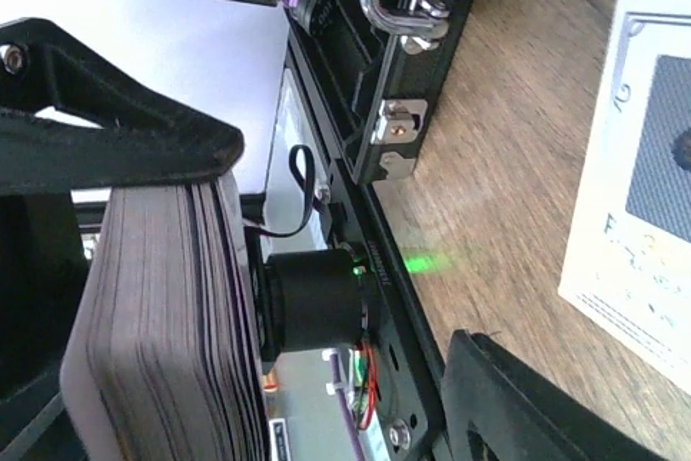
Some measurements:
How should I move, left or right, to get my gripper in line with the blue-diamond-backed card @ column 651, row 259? right
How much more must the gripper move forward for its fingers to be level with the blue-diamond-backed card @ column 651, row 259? 42 mm
